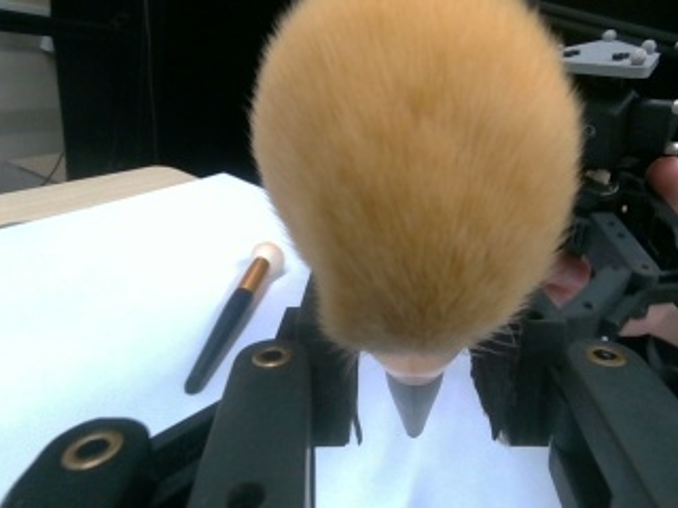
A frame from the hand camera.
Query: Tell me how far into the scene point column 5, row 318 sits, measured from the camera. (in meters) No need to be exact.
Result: 0.30 m.
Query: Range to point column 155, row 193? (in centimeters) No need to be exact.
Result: 52 cm.
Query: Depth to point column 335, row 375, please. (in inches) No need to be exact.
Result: 3 in.
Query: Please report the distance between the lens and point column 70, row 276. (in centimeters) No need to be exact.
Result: 35 cm.
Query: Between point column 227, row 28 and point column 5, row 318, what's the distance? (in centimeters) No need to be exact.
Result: 106 cm.
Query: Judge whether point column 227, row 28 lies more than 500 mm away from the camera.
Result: Yes.
